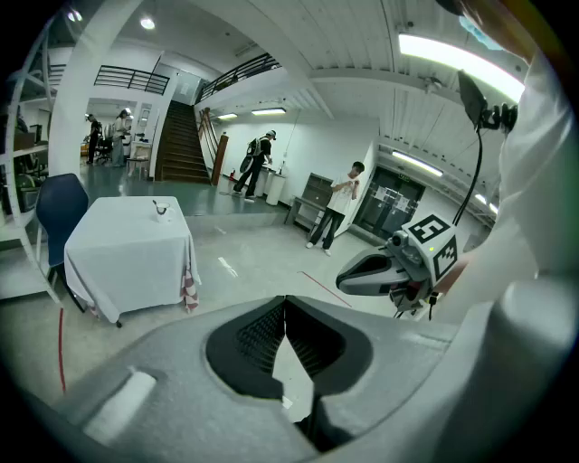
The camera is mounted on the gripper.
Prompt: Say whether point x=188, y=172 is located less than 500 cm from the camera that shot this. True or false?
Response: True.

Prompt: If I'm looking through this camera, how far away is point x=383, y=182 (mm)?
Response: About 3868 mm.

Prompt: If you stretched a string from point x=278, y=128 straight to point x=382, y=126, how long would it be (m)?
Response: About 2.602 m.

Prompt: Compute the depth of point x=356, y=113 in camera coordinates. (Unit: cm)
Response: About 216.2 cm.

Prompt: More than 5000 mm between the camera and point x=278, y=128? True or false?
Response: False.

